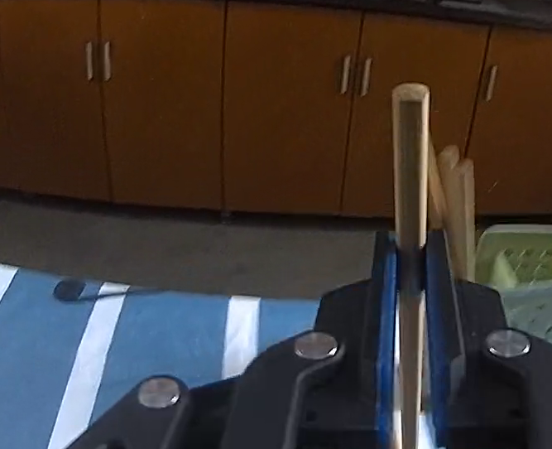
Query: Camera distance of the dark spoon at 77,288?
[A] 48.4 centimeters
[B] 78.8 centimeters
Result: [A]
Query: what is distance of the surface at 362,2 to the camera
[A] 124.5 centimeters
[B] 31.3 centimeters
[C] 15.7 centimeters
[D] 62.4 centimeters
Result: [A]
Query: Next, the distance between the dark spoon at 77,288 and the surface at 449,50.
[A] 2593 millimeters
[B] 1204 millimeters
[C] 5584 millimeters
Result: [B]
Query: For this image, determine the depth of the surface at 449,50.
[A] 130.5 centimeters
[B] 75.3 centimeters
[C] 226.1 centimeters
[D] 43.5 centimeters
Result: [A]
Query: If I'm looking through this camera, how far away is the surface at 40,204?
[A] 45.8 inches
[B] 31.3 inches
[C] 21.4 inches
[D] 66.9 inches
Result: [D]
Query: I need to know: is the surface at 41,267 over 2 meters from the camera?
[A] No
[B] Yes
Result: [A]
